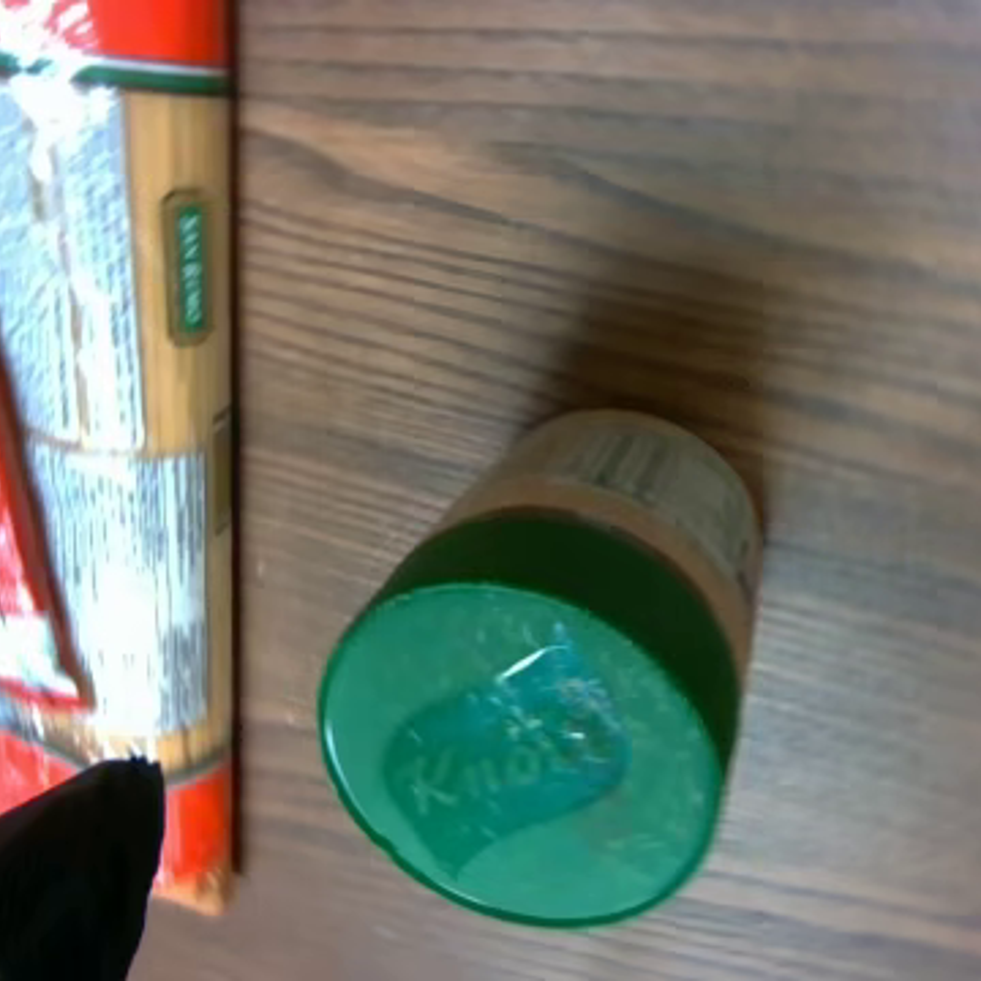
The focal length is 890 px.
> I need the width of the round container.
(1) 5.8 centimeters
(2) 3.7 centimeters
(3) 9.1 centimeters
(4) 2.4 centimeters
1
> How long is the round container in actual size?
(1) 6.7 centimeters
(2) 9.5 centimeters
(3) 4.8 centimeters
2
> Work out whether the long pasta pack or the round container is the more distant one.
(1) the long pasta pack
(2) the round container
1
